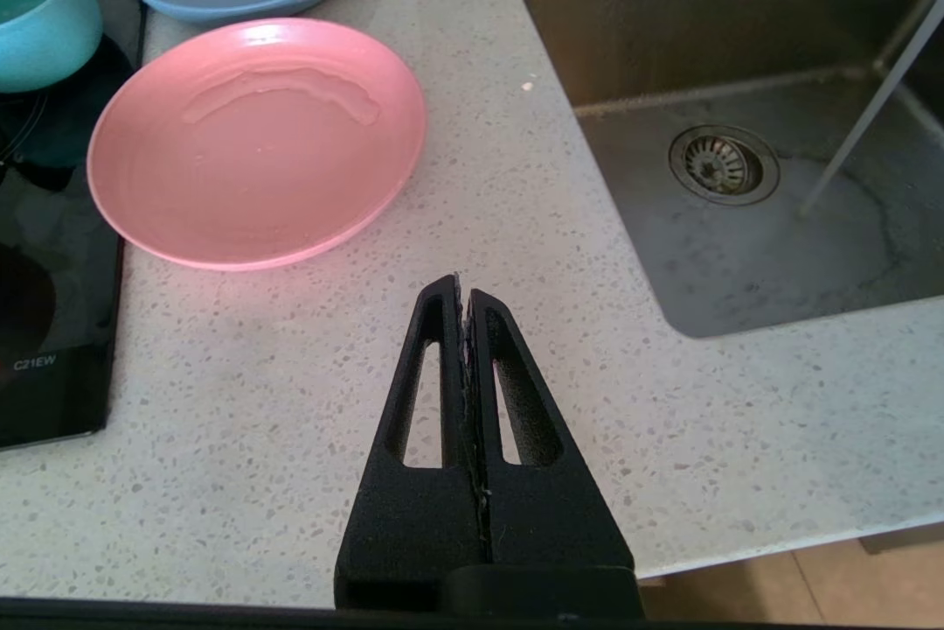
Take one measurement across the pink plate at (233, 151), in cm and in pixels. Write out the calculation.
Real span ~ 20.0 cm
Edge pixels: (90, 191), (424, 100)
Apparent span = sqrt((424 - 90)**2 + (191 - 100)**2) = 346 px
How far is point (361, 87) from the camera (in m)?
0.37
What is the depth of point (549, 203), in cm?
32.6
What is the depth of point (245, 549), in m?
0.25
